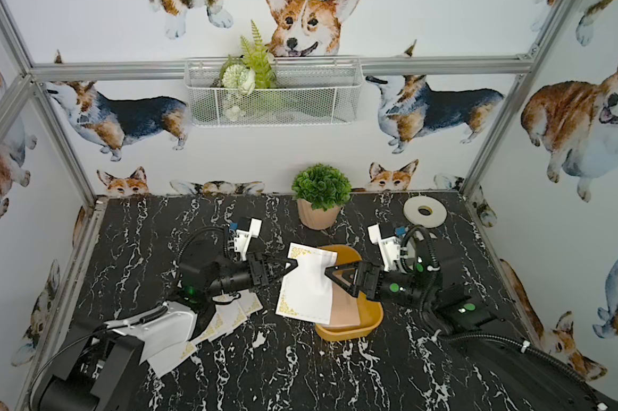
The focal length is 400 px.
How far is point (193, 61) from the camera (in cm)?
93.3
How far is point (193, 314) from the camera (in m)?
0.660
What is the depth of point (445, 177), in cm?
125.7
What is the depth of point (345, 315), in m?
0.961
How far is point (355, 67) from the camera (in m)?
0.930
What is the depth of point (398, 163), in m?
1.199
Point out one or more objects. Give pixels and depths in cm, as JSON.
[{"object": "stack of stationery paper", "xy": [344, 309], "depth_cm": 97.8}, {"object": "white tape roll", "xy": [411, 207], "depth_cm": 120.9}, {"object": "artificial fern with flower", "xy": [240, 77], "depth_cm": 83.7}, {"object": "potted green plant", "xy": [319, 190], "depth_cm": 101.3}, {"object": "aluminium frame rail", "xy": [39, 64], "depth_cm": 93.8}]
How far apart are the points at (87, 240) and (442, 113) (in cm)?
106.0
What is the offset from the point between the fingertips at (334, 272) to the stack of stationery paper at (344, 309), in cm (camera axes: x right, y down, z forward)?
6.2, 11.3, 20.2
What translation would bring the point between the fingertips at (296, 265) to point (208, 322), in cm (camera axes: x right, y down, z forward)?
-16.5, 9.5, -7.7
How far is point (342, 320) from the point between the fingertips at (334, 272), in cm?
22.9
